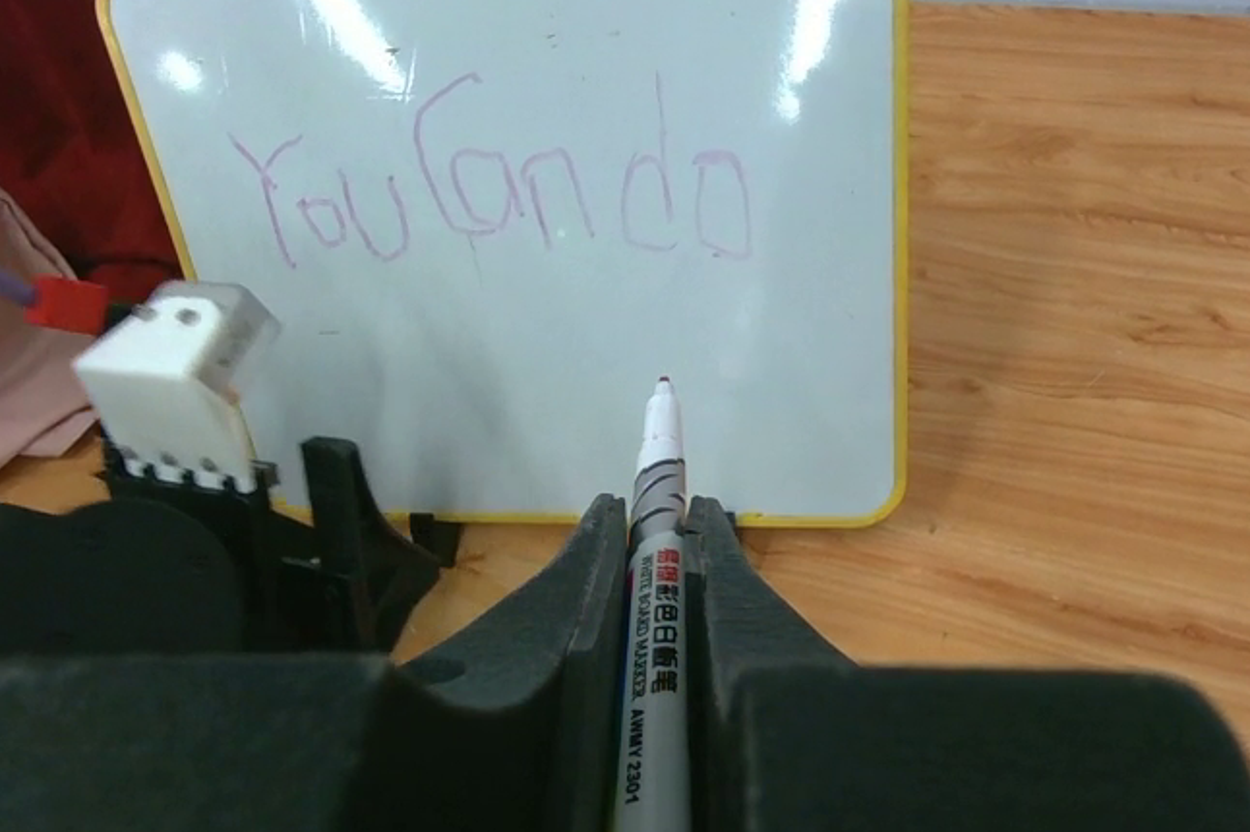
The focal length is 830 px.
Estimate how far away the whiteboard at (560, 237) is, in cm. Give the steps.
True size ≈ 34.1 cm
Opposite edges: (175, 237), (904, 237)
Apparent size = 904 - 175 = 729 px
Depth = focal length · true size / apparent size = 830 · 34.1 / 729 = 38.8 cm
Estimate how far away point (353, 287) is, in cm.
39.2
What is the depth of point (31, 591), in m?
0.190
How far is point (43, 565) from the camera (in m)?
0.194
